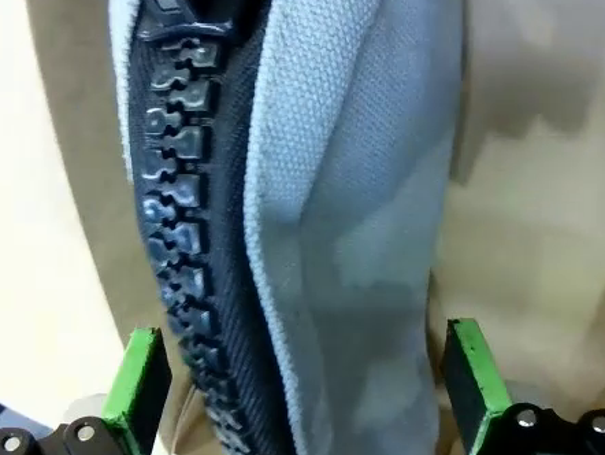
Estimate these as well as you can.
Query: Let me know the depth of the point at column 294, row 84. Report lengths in mm.
Result: around 79 mm
Query: Say the depth of the point at column 208, row 332. Report lengths in mm.
Result: around 90 mm
Query: Report the depth value at the point at column 550, row 134. Report lengths in mm.
Result: around 148 mm
Query: What's the depth of the point at column 290, row 400 in this frame in mm?
Result: around 100 mm
Query: Do you think the point at column 282, row 389 or the point at column 285, row 51 is closer to the camera?
Result: the point at column 285, row 51
Query: How far apart are the point at column 550, row 134 and the point at column 471, row 113 in real space, point to point in mm?
Result: around 28 mm
